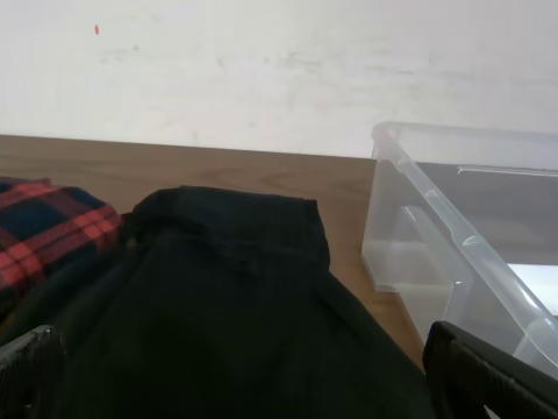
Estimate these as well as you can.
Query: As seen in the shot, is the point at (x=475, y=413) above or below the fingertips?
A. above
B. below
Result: B
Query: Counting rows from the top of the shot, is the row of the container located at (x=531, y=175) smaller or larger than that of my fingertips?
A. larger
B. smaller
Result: B
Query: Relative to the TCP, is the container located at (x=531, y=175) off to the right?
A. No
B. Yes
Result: B
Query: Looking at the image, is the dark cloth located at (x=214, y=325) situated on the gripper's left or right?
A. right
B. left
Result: B
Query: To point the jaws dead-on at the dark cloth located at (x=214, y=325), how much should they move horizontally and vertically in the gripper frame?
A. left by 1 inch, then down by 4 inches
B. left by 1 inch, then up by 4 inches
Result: A
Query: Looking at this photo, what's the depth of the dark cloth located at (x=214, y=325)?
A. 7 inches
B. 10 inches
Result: B
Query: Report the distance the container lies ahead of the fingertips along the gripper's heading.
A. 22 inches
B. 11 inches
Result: B
